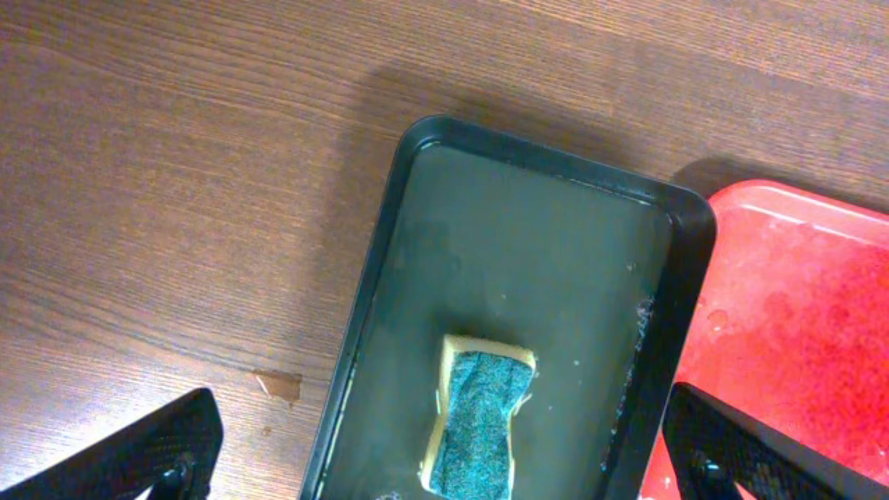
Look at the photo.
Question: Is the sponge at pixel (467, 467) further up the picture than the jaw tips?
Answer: no

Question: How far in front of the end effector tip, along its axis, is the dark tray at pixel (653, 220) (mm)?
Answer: 201

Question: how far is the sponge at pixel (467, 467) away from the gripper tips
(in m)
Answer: 0.193

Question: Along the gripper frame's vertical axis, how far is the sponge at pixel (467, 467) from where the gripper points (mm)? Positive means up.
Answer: -158

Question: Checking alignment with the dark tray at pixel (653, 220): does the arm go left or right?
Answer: right

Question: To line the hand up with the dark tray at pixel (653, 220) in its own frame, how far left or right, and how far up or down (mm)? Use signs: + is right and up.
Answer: 135, -38

